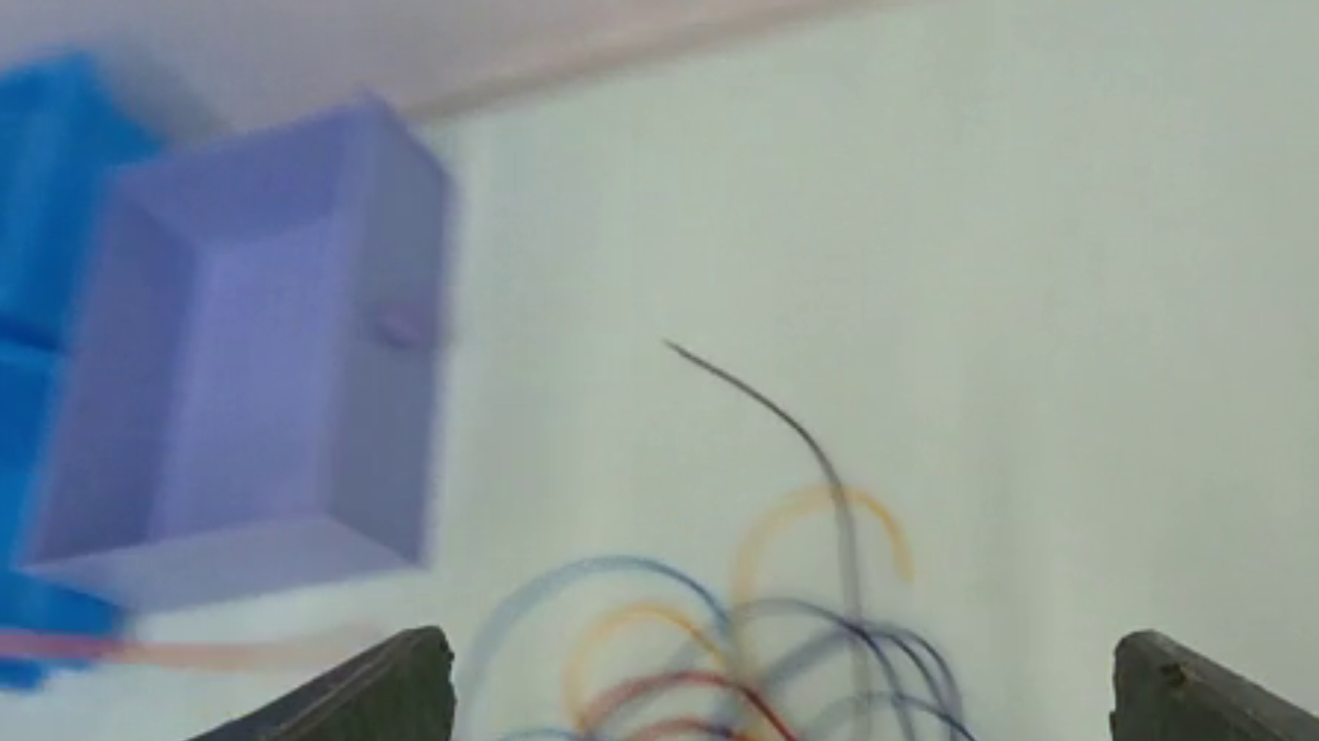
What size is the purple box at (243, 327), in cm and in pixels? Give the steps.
Real size: about 23.6 cm
Edge pixels: (223, 598), (259, 133)
Size in the image = sqrt((259 - 223)^2 + (598 - 133)^2) = 466 px
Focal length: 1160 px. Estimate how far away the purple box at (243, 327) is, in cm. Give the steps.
Depth = focal length * real size / size in the image = 1160 * 23.6 / 466 = 58.7 cm
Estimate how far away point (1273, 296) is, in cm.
44.6
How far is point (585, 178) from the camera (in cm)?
58.7
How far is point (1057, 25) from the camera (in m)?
0.53
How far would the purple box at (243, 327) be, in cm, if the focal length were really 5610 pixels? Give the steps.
Depth = focal length * real size / size in the image = 5610 * 23.6 / 466 = 284.1 cm
